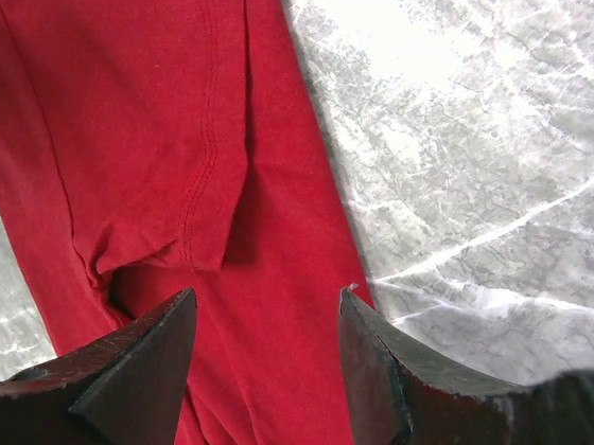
**Am I, at my fingertips, closer than 30cm to the red cloth at (136, 120)? Reply YES or NO.**
YES.

